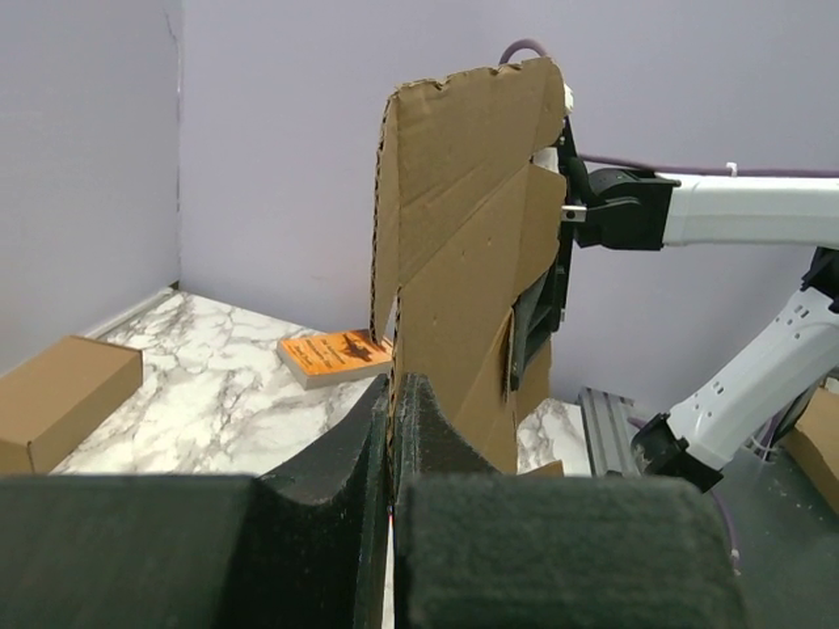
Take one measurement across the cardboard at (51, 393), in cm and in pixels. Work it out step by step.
Physical size ≈ 10.5 cm
Edge pixels: (25, 365), (89, 432)
Size in pixels = √((89 - 25)² + (432 - 365)²) = 93 px
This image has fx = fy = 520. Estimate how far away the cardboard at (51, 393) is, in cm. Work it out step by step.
Distance from the camera = focal length × physical size / size in pixels = 520 × 10.5 / 93 = 58.7 cm
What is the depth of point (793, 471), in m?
0.80
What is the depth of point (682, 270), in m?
0.77
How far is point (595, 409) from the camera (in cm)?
84.2
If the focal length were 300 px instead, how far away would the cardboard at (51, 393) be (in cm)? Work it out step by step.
Distance from the camera = focal length × physical size / size in pixels = 300 × 10.5 / 93 = 33.9 cm
